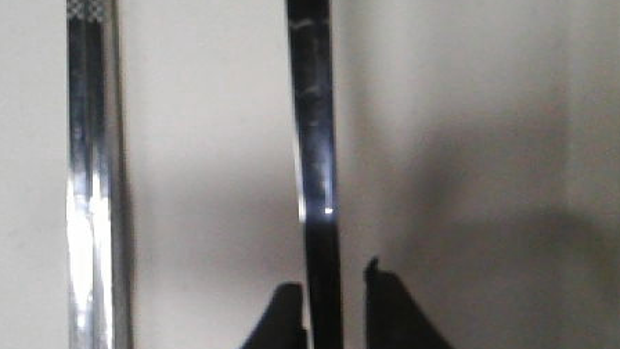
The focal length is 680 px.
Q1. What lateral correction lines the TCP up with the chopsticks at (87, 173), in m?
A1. It comes to 0.052 metres to the left.

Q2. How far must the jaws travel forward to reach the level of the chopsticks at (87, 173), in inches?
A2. 1.2 inches from the fingertips.

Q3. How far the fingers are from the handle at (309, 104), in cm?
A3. 4.3 centimetres, roughly.

